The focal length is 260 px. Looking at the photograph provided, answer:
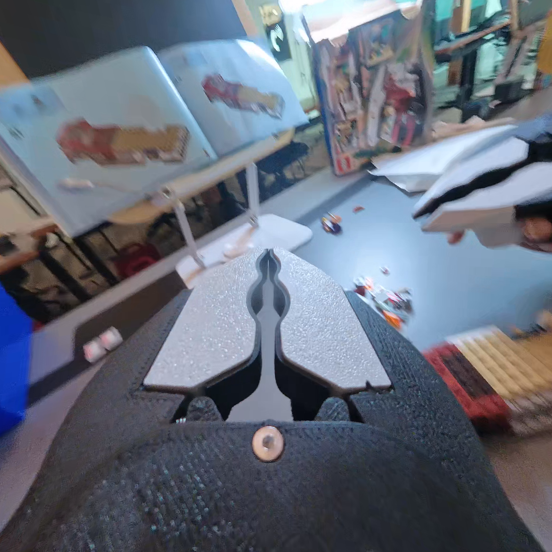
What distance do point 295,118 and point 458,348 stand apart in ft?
1.200

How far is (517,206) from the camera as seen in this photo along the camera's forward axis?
0.572 feet

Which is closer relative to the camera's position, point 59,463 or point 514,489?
point 59,463

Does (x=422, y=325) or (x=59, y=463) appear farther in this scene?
(x=422, y=325)

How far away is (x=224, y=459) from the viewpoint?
48 millimetres

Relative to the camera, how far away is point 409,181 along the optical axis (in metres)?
0.463

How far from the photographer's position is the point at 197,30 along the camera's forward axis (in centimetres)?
31.5

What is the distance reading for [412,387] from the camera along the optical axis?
6.6cm

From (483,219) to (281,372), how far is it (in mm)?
198

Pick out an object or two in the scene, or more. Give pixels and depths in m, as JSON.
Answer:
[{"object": "book stand", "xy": [261, 229], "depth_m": 0.507}, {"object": "table", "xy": [461, 265], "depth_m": 0.297}]

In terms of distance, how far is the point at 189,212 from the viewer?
2918 mm

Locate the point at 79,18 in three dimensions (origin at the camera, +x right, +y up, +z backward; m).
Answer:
(-0.201, 0.263, -0.249)

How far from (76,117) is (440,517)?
0.360 meters

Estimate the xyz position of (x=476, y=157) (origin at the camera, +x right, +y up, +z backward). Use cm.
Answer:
(16.5, 9.8, -21.4)

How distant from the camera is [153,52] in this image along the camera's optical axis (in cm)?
28.7

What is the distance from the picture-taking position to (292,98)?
390 millimetres

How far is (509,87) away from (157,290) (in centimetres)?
111.7

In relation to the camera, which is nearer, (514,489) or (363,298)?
(514,489)
